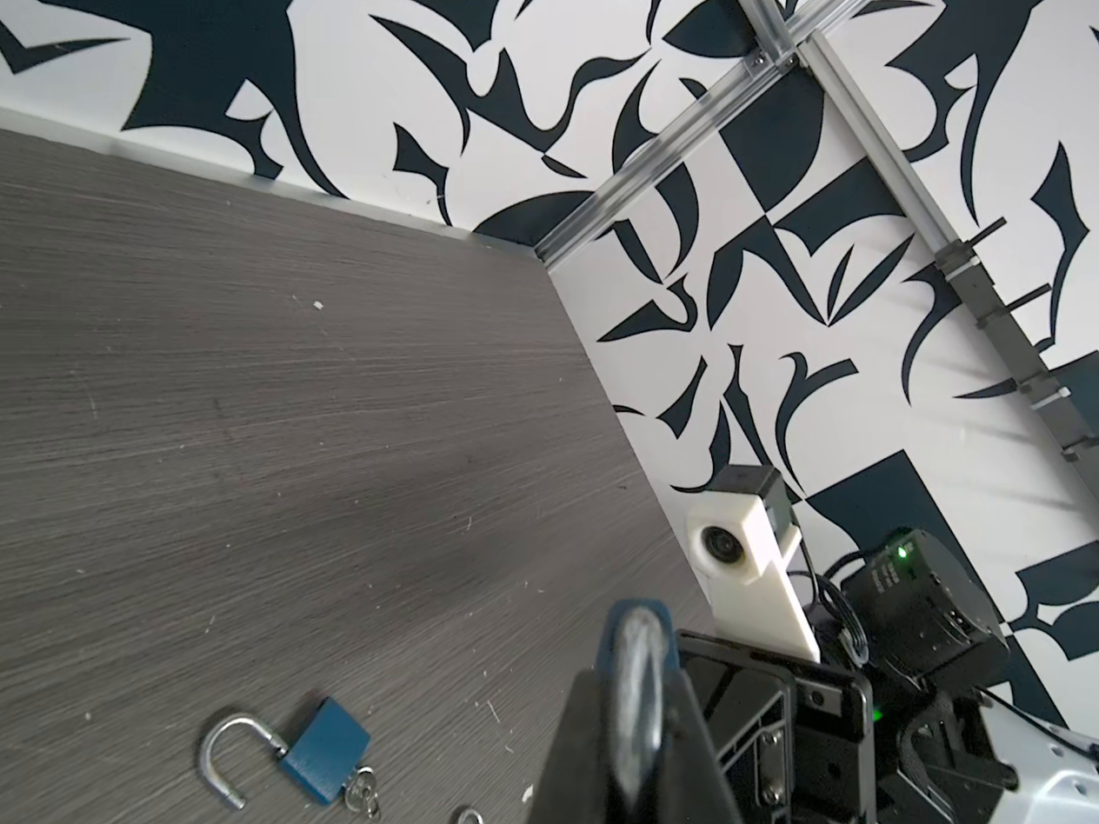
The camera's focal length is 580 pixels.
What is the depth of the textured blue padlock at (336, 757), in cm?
31.6
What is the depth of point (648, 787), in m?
0.072
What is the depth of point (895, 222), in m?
0.702
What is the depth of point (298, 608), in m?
0.356
